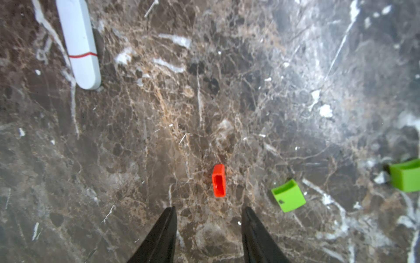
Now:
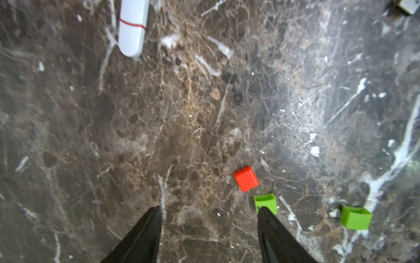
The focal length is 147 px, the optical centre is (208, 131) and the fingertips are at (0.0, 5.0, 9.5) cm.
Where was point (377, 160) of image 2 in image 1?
[413, 93]
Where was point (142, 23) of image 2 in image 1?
[90, 50]
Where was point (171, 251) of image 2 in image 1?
out of view
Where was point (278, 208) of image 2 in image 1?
[306, 194]
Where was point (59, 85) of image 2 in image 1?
[42, 143]
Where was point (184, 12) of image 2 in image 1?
[127, 21]
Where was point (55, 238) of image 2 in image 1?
out of view
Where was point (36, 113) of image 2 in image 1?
[31, 178]
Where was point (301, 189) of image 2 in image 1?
[326, 162]
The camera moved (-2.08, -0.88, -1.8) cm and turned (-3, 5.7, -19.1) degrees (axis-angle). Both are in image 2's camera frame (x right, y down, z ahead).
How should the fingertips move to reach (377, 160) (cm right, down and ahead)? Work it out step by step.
In image 1: (413, 93)
Lens distortion: small, but non-square pixels can throw off triangulation
Depth by eye ~ 12.4 cm
Right of the camera ~ 14.3 cm
Down from the camera ~ 2.3 cm
Offset = (right, down, depth) - fingertips = (14.3, 2.3, 12.4) - (0.0, 5.0, 9.5) = (14.3, -2.7, 2.9) cm
If I closed now, would that point be between the fingertips? no
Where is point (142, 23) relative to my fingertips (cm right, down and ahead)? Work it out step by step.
In image 1: (90, 50)
Lens distortion: small
Without the rotation = (90, 50) rotated by (3, -5.7, 19.1) degrees = (99, -9)
Disparity in x = 99 - 142 = -43 px
Pixels from centre = 99 - 208 = -109 px
Depth = (focal length * move right - pixels from centre * move ahead) / disparity = (147 * (-2.08) - (-109) * (-1.8)) / (-43) = (-305.76 - 196.2) / (-43) = -501.96 / (-43) = 11.7 cm
Right of the camera ~ -5.3 cm
Down from the camera ~ -8.1 cm
Offset = (right, down, depth) - fingertips = (-5.3, -8.1, 11.7) - (0.0, 5.0, 9.5) = (-5.3, -13.1, 2.2) cm
If I closed now, would that point be between the fingertips? no
